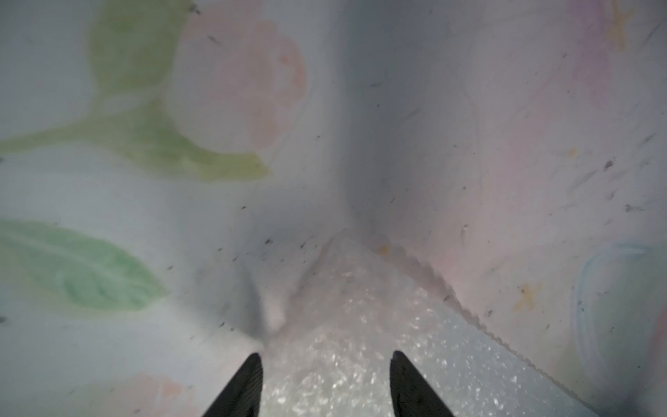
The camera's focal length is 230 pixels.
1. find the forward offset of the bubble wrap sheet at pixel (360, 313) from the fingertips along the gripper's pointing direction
0.020 m
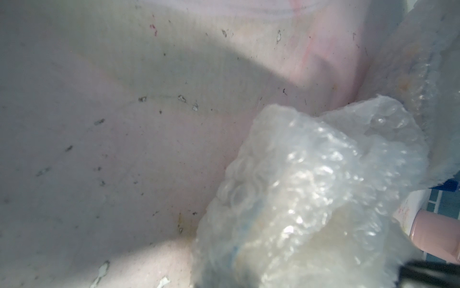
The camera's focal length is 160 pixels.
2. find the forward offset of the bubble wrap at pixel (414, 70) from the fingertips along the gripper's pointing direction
0.092 m
